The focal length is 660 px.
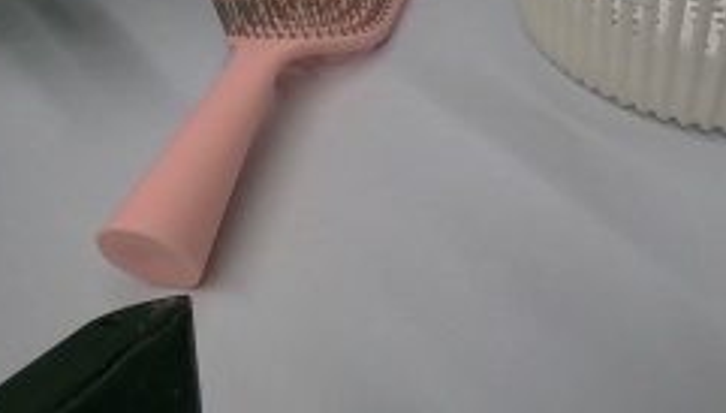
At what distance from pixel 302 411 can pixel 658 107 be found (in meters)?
0.150

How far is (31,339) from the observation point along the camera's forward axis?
211 mm

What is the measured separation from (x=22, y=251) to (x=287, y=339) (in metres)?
0.108

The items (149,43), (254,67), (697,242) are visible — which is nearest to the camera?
(697,242)

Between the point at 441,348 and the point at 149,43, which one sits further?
the point at 149,43

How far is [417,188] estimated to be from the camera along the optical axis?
0.222m

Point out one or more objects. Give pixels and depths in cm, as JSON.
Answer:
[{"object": "brush handle", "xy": [188, 170], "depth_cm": 21.0}]

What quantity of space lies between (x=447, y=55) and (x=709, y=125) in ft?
0.352

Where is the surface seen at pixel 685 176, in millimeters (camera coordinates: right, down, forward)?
(104, -10, 201)

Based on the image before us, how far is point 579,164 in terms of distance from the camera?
21.4cm

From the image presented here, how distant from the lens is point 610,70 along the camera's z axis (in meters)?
0.217

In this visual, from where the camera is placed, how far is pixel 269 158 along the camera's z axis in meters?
0.248

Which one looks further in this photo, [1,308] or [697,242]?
[1,308]

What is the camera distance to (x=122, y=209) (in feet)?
0.653

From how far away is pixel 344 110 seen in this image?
0.259 m

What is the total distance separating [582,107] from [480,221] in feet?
0.213

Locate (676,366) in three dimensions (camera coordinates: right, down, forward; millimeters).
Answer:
(81, 41, 158)

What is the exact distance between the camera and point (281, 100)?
270 mm
